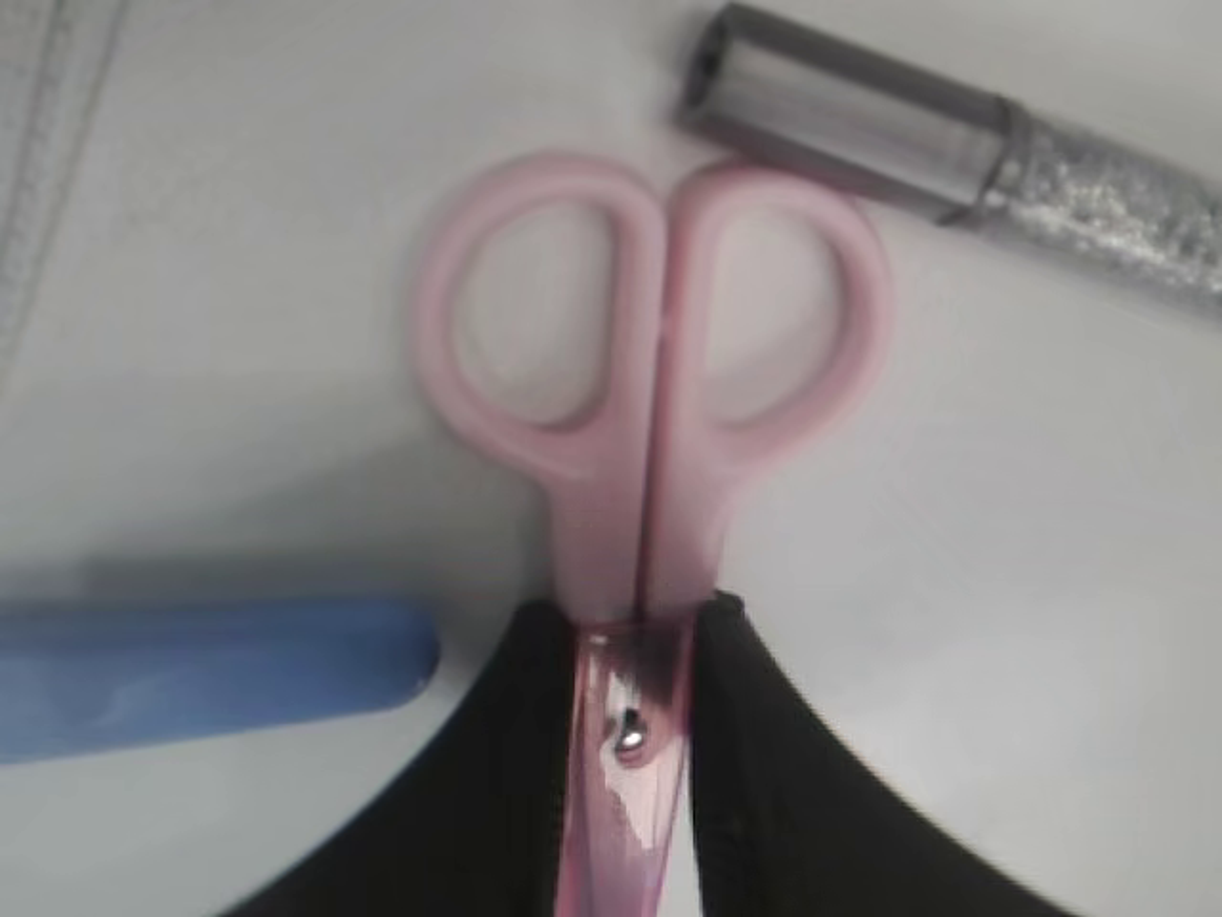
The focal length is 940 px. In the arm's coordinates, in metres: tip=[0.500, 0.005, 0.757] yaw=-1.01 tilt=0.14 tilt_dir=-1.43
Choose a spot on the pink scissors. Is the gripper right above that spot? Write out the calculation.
Pink scissors: at (642, 478)
Spot straight below the gripper: (628, 674)
Gap right in the image ~ 0.000 m
Gap up in the image ~ 0.031 m
Image right, in the arm's axes = (cos(yaw), sin(yaw)) = (cos(-1.01), sin(-1.01)) = (0.532, -0.847)
Image up, in the arm's axes = (-sin(yaw), cos(yaw)) = (0.847, 0.532)
Move = gap right * image right + gap up * image up = 0.000 * (0.532, -0.847) + 0.031 * (0.847, 0.532) = (0.026, 0.016) m
New position = tip + move = (0.500, 0.005) + (0.026, 0.016) = (0.526, 0.021) m
Length of the move = sqrt(0.026**2 + 0.016**2) = 0.031 m
Lined up (within 0.02 m)? 0.031 >= 0.02, so no
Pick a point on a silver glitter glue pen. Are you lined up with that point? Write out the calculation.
Silver glitter glue pen: at (829, 109)
Spot straight below the gripper: (628, 674)
Gap right in the image ~ 0.018 m
Gap up in the image ~ 0.069 m
Image right, in the arm's axes = (cos(yaw), sin(yaw)) = (cos(-1.01), sin(-1.01)) = (0.532, -0.847)
Image up, in the arm's axes = (-sin(yaw), cos(yaw)) = (0.847, 0.532)
Move = gap right * image right + gap up * image up = 0.018 * (0.532, -0.847) + 0.069 * (0.847, 0.532) = (0.068, 0.021) m
New position = tip + move = (0.500, 0.005) + (0.068, 0.021) = (0.568, 0.026) m
Length of the move = sqrt(0.068**2 + 0.021**2) = 0.071 m
Lined up (within 0.02 m)? 0.071 >= 0.02, so no
